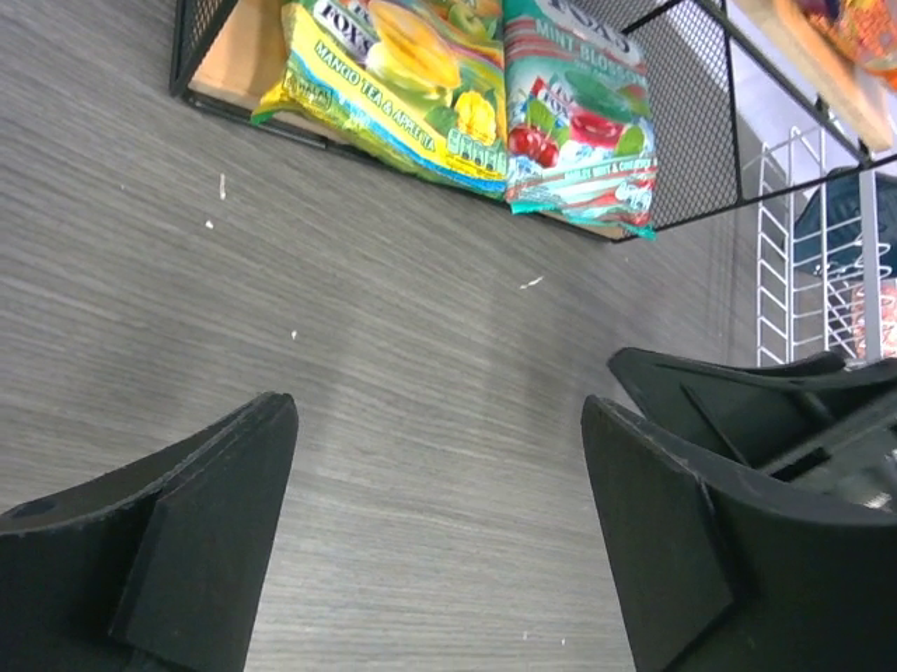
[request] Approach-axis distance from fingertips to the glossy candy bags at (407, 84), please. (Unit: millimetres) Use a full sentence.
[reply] For the fingertips to be even with the glossy candy bags at (407, 84), the arm must advance 153 mm.
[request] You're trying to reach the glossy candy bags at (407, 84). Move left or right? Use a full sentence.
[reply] Relative to the end effector, the glossy candy bags at (407, 84) falls on the left.
